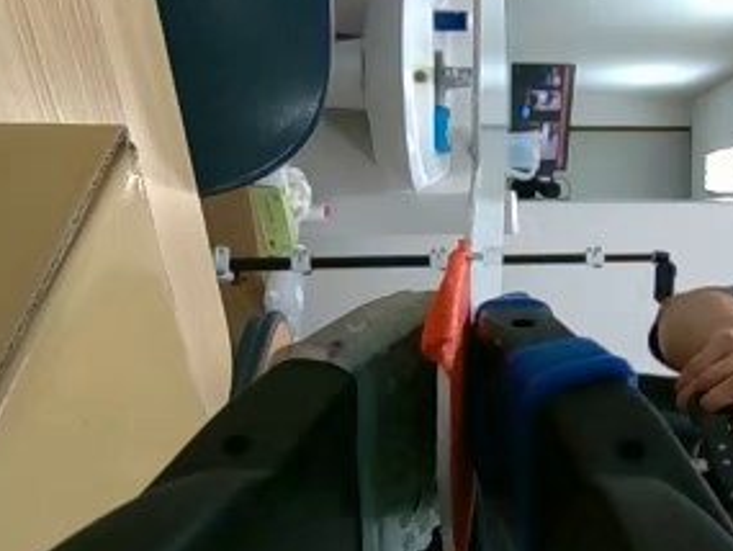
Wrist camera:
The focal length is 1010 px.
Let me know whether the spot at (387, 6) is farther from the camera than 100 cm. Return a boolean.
True

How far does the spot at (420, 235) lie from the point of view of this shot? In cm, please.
232.2 cm

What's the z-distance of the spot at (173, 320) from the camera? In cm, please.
22.1 cm

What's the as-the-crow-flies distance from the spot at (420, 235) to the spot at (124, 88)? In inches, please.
73.3 in

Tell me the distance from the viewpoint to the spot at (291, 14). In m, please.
0.585 m

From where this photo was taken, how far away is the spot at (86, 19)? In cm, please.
43.3 cm

